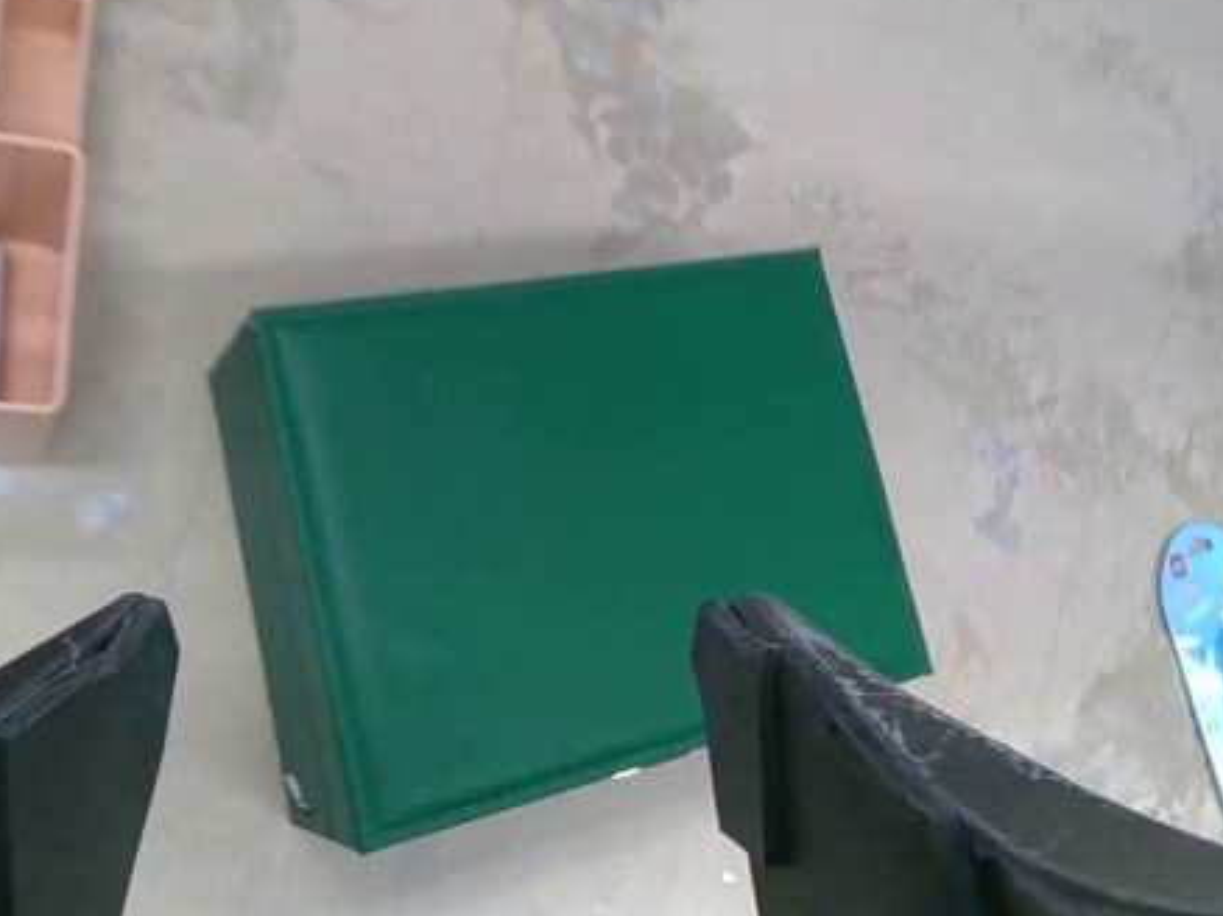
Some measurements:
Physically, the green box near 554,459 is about 23.5 cm in length.
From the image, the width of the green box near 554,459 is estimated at 16.6 cm.
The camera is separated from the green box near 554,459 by 40.6 cm.
